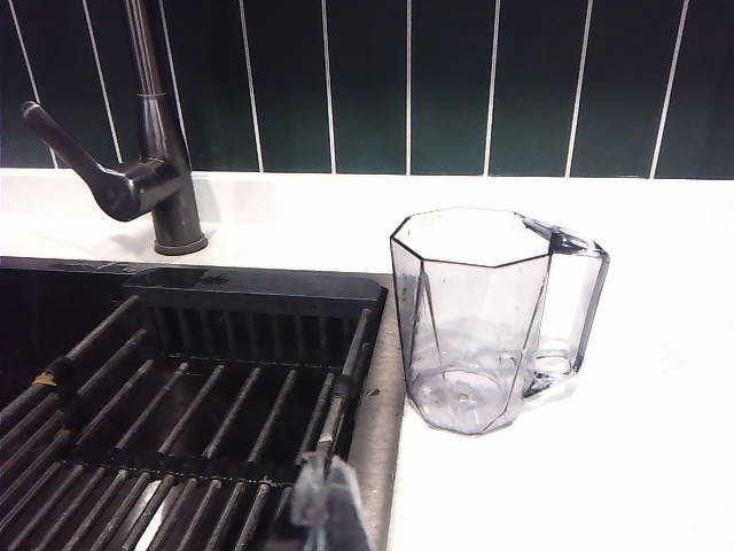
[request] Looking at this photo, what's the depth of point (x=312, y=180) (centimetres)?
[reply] 53.4
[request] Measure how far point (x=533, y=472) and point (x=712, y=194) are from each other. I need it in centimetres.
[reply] 37.4
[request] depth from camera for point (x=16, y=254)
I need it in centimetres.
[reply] 50.4
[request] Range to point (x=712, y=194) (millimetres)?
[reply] 486
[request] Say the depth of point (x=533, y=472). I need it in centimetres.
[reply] 25.1
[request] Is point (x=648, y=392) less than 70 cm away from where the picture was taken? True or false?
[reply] True.
